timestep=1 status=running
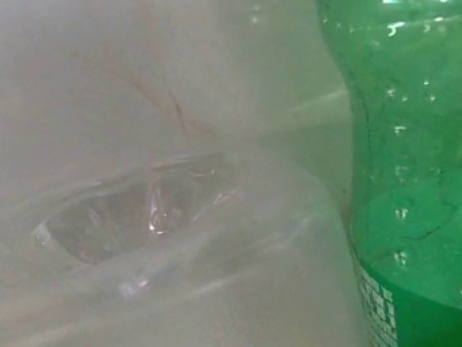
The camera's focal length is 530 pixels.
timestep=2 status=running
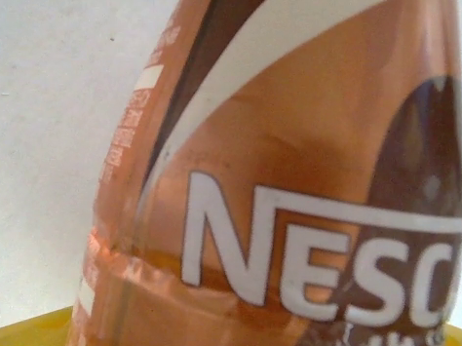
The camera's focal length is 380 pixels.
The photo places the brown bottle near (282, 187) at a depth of 6 cm.
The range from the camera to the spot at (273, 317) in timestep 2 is 5 cm.
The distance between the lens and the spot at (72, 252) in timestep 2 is 11 cm.
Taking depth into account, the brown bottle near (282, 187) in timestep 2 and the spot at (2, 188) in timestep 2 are 9 cm apart.
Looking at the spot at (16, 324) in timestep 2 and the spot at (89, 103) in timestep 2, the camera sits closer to the spot at (16, 324) in timestep 2.
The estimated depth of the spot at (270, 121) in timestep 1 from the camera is 11 cm.
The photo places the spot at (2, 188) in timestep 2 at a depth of 11 cm.
